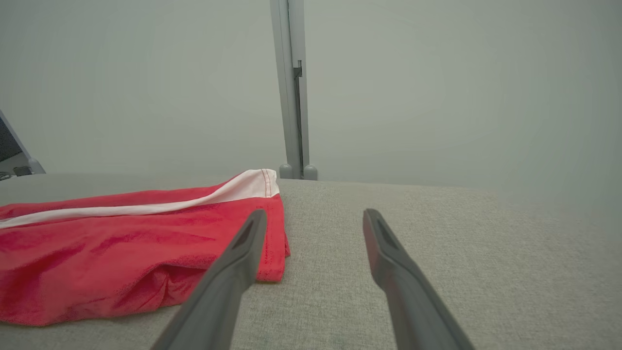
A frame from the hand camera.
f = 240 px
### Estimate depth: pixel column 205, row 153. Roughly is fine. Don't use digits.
Twenty-nine inches

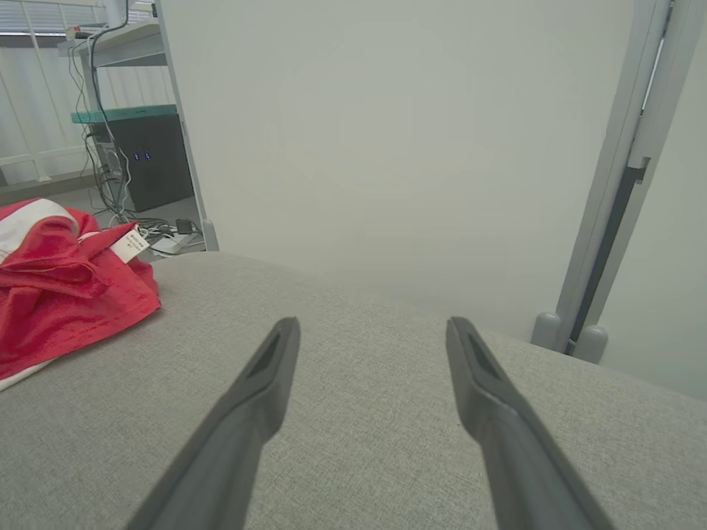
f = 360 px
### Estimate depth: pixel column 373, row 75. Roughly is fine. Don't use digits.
Twenty-six inches

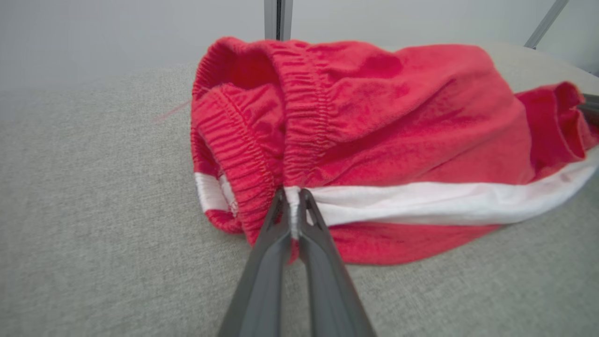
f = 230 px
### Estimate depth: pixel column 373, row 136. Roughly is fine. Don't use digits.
Four inches

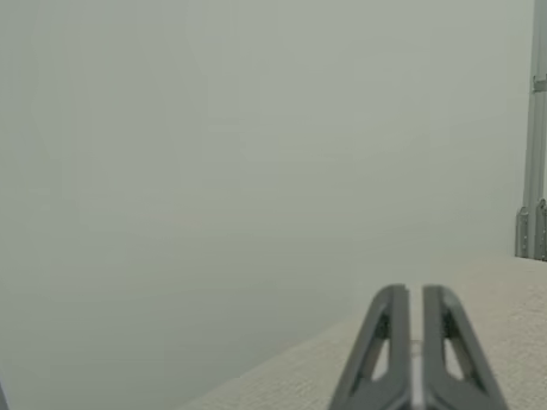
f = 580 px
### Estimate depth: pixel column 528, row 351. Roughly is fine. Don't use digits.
Eighteen inches

